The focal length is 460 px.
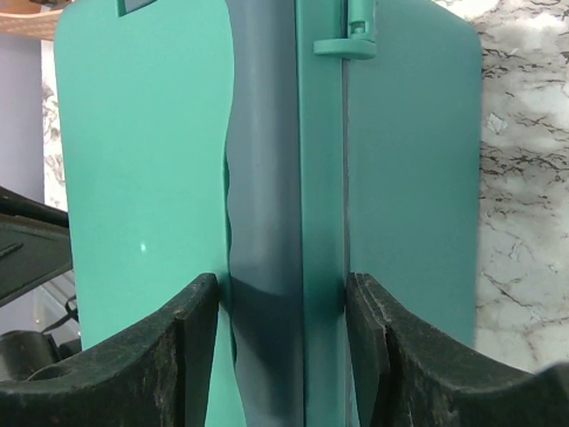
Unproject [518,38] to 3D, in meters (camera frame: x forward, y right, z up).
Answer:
(0.219, 0.114, 0.085)

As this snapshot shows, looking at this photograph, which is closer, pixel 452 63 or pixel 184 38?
pixel 184 38

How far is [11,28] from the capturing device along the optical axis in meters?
0.50

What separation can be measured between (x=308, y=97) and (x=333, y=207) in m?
0.03

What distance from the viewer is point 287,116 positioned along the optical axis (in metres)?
0.13

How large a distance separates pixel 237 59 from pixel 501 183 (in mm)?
162

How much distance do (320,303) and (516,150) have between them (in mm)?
149

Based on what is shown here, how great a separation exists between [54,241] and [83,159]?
73 mm

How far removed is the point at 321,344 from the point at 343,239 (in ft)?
0.11

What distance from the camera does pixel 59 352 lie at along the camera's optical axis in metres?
0.50

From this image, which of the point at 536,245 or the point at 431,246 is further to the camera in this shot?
the point at 536,245

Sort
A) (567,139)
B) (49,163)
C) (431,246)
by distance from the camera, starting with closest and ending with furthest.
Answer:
(431,246) → (567,139) → (49,163)

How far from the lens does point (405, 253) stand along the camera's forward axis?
17.1 cm

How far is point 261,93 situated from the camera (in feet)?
0.42

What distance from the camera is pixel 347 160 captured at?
13.9cm

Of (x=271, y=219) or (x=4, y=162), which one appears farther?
(x=4, y=162)

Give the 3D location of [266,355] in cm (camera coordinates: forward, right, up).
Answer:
(13.6, -0.5, -4.2)

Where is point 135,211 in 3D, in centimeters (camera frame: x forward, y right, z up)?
(18.3, -5.8, 0.1)

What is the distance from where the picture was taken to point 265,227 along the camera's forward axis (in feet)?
0.43

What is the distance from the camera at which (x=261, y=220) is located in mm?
133

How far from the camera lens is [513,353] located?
0.24m

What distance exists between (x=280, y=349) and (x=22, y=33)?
54.7cm

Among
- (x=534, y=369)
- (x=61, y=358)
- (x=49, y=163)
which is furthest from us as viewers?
(x=49, y=163)
